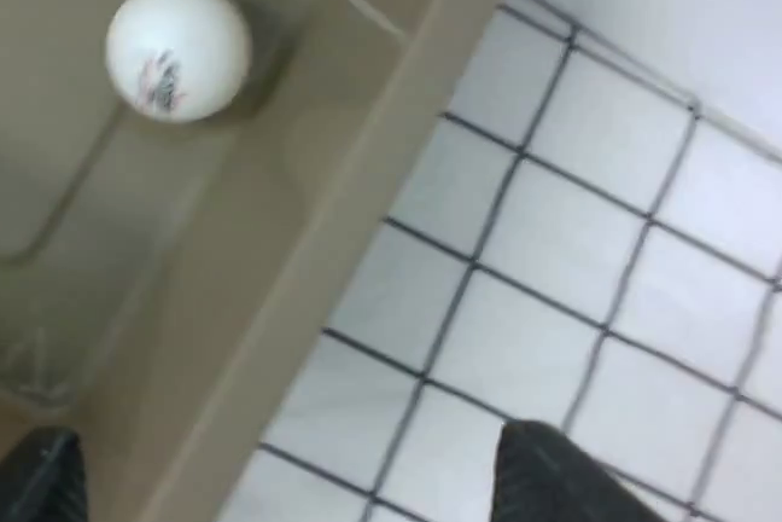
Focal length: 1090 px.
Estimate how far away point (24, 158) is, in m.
0.312
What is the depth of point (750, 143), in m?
0.360
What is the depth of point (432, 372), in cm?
33.3
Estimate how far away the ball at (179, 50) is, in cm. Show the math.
Real span ≈ 4.0 cm
Endpoints: (105, 50), (250, 50)
Span in pixels = 250 - 105 = 145 px
Depth = focal length · real span / span in pixels = 1090 · 4.0 / 145 = 30.1 cm
